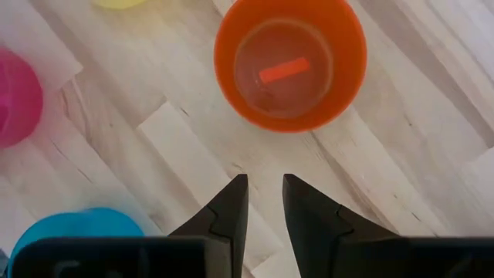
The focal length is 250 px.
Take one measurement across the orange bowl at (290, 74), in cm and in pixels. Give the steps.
True size ~ 11.7 cm
Edges: (214, 66), (365, 66)
Size in the image = 365 - 214 = 151 px
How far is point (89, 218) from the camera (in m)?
0.229
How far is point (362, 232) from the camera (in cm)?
6.0
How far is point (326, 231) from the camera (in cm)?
6.5
